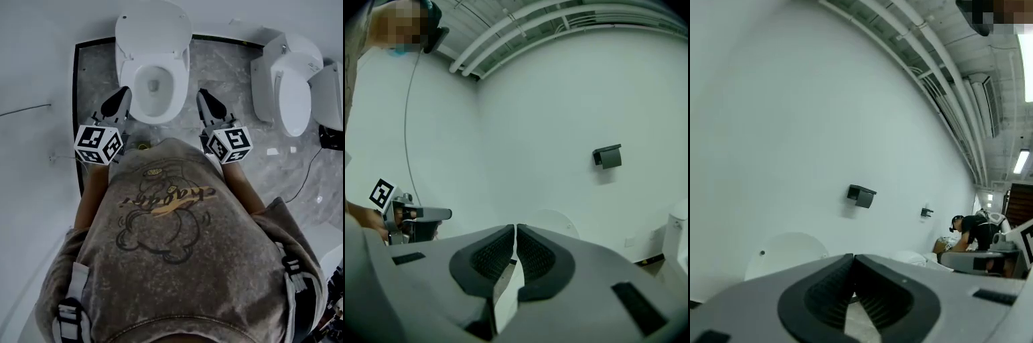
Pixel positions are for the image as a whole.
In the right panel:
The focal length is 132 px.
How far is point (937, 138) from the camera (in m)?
1.707
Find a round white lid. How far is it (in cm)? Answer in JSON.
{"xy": [789, 254], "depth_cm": 47.1}
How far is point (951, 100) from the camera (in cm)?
123.9
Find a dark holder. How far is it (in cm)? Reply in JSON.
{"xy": [861, 196], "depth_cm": 88.6}
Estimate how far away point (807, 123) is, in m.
0.723
